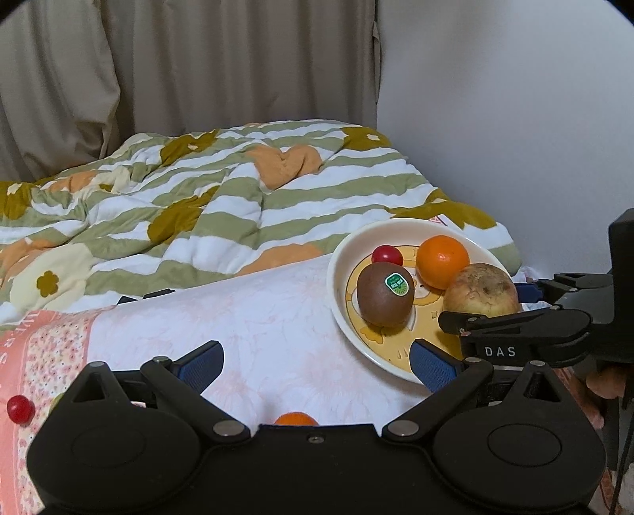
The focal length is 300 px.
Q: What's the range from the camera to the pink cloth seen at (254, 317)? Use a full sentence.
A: The distance between the camera and the pink cloth seen at (254, 317) comes out to 10.8 inches.
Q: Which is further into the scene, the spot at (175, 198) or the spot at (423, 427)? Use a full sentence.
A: Comparing the spot at (175, 198) with the spot at (423, 427), the object at greater depth is the spot at (175, 198).
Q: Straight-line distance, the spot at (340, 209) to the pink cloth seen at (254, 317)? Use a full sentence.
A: In the real scene, the spot at (340, 209) and the pink cloth seen at (254, 317) are separated by 18.6 inches, point to point.
